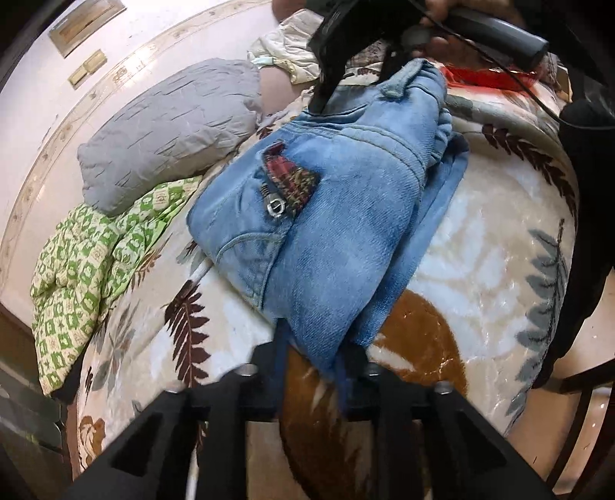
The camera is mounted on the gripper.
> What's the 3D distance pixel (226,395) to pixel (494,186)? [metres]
0.211 meters.
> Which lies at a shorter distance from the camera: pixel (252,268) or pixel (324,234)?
Pixel (324,234).
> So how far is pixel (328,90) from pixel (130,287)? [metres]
0.439 meters.
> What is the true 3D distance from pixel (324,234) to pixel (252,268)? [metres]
0.055 meters.
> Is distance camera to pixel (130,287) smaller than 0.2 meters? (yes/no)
No.
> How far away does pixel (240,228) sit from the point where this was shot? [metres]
0.154 meters.
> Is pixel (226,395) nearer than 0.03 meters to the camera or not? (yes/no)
No.
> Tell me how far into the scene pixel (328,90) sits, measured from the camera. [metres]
0.169 meters.
